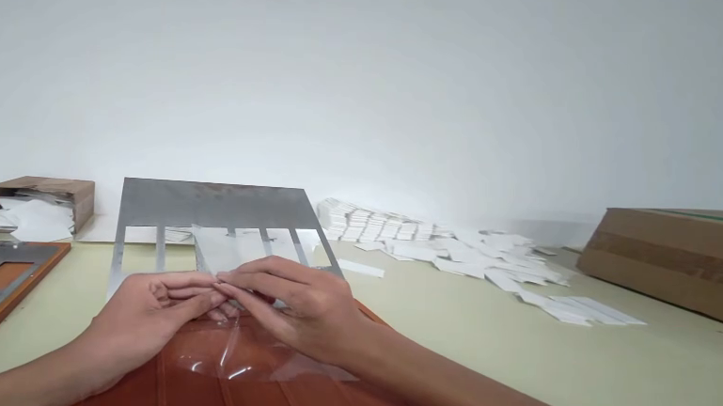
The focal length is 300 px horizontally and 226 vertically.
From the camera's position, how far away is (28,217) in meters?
0.331

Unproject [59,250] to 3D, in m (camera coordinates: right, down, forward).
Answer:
(-0.417, 0.094, 0.304)

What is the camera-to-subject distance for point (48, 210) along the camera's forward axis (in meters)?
0.369

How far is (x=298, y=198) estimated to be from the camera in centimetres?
47.9

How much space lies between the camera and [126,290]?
0.581 feet

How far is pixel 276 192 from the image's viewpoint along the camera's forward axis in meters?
0.459

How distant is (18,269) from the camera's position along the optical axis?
0.765 feet

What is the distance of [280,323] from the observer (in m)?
0.214

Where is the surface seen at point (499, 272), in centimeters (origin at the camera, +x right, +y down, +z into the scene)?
(23.8, 17.3, 69.6)

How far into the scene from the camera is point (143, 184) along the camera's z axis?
1.070 ft

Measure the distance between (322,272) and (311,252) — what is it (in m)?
0.194

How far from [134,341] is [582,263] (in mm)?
898

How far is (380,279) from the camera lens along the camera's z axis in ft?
1.798

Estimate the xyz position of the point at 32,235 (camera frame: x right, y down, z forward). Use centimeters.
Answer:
(-50.0, 7.0, 31.8)

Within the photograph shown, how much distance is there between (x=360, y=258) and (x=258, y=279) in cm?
42.8
